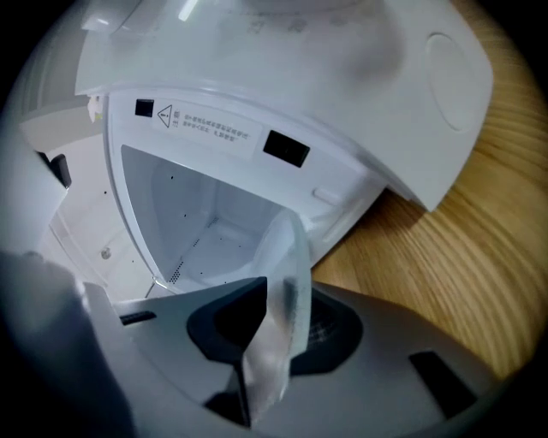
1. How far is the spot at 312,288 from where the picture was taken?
The spot at 312,288 sits about 0.081 metres away.
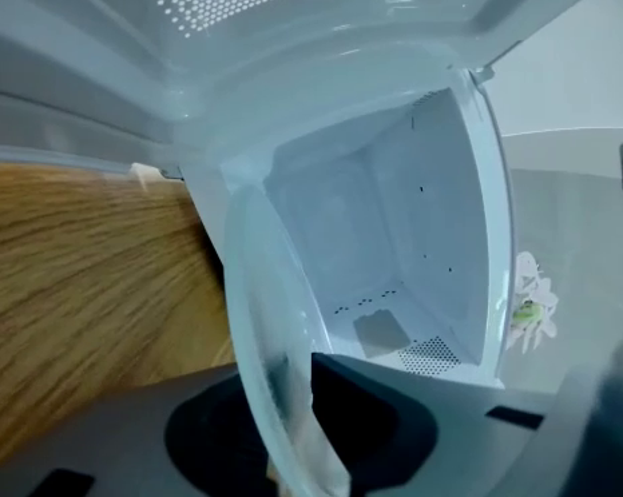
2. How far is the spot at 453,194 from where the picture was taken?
The spot at 453,194 sits about 0.165 metres away.
